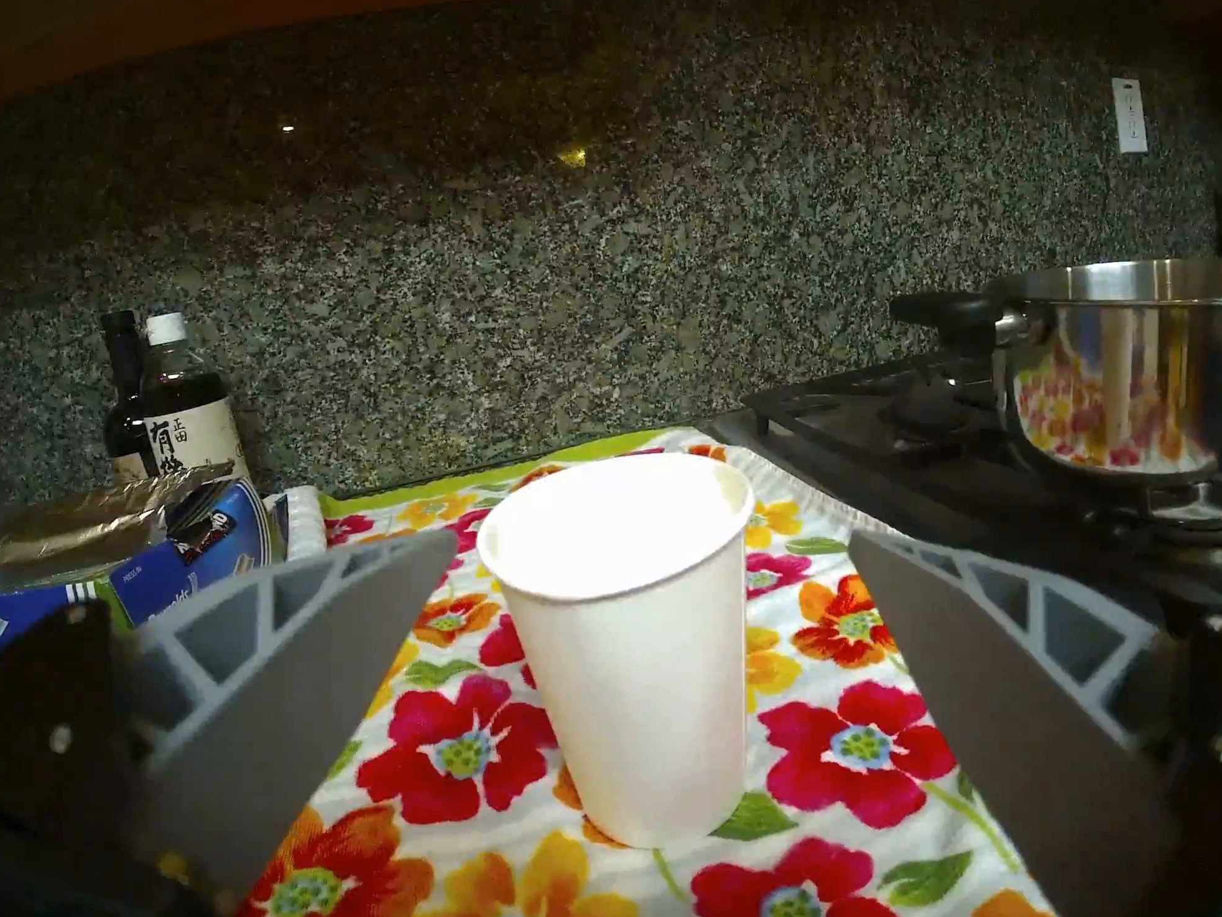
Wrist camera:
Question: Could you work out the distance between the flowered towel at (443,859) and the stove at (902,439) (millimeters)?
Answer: Approximately 392 mm.

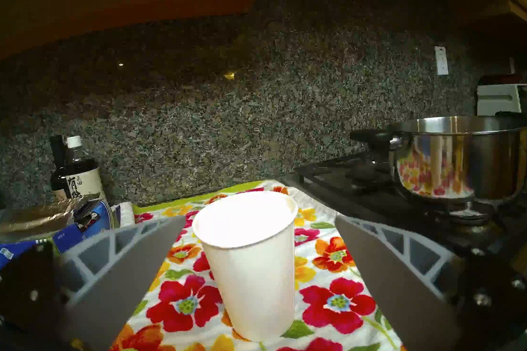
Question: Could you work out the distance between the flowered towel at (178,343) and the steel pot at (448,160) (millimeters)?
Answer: Approximately 330 mm.

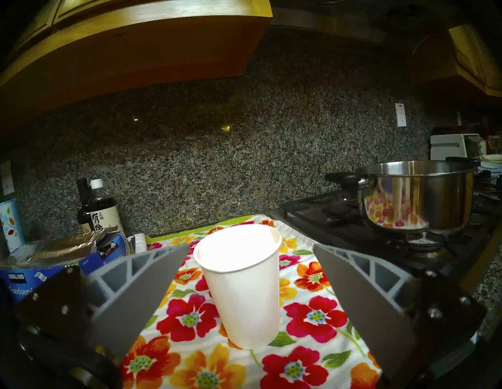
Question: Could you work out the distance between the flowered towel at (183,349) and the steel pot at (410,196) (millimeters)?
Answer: Approximately 332 mm.

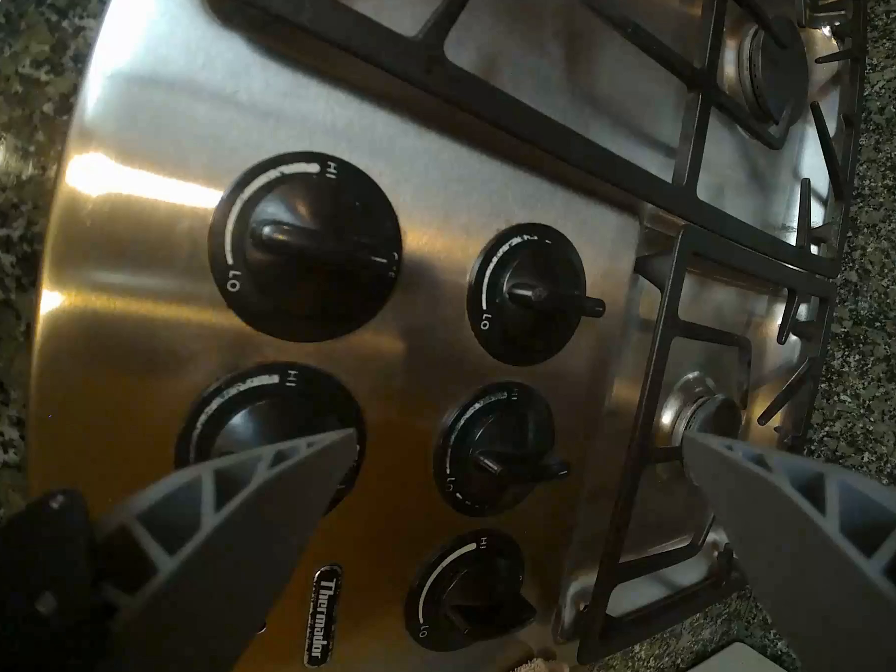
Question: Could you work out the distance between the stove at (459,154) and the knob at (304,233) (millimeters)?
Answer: Approximately 81 mm.

